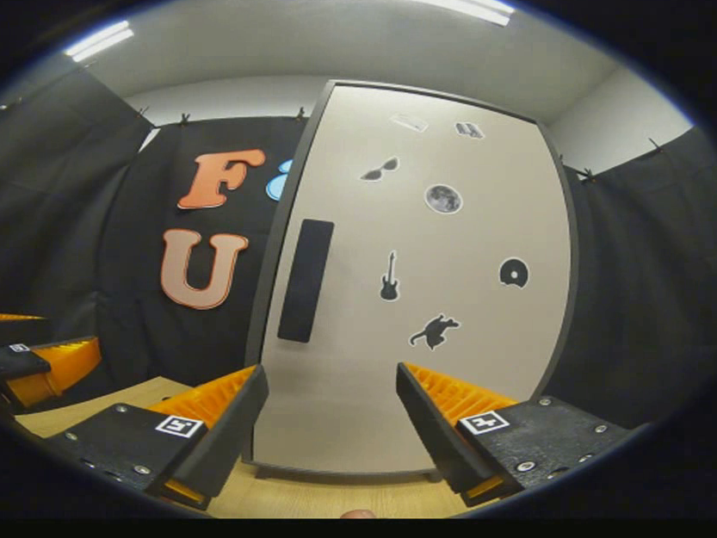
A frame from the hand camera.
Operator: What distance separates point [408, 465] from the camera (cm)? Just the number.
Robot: 28.2
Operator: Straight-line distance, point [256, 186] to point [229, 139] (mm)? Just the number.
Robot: 317
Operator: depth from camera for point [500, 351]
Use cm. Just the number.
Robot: 30.0
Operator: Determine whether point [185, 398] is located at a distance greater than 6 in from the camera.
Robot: No.
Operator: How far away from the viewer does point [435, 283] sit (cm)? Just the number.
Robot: 31.1
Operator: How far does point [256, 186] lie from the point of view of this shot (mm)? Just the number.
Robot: 875
